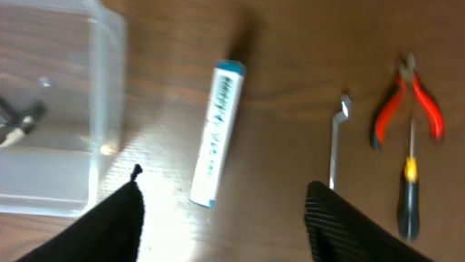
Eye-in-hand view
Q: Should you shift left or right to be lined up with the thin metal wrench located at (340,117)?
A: right
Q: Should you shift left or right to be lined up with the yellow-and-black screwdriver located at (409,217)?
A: right
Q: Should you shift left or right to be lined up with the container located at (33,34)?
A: left
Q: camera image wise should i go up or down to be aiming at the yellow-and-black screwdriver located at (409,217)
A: down
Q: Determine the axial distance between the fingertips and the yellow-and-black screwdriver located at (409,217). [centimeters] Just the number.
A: 17.8
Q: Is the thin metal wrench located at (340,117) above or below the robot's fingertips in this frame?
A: above
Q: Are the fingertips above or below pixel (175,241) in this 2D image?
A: above
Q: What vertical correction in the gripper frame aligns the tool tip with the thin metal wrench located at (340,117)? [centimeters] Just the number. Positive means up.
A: -8.7
